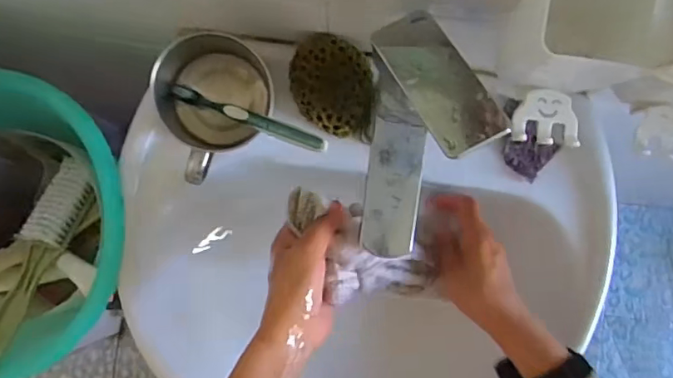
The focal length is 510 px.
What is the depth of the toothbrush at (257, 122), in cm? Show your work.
Edges: (168, 89), (326, 147)
Real size parallel to the image plane ≈ 14.0 cm
Size in the image = √((326 − 168)² + (147 − 89)²) = 168 px
Distance from the camera = focal length × real size ÷ size in the image = 510 × 14.0 ÷ 168 = 42.5 cm
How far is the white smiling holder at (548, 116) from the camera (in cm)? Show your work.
Edges: (511, 119), (578, 120)
Real size parallel to the image plane ≈ 4.5 cm
Size in the image = √((578 − 511)² + (120 − 119)²) = 67 px
Distance from the camera = focal length × real size ÷ size in the image = 510 × 4.5 ÷ 67 = 34.3 cm
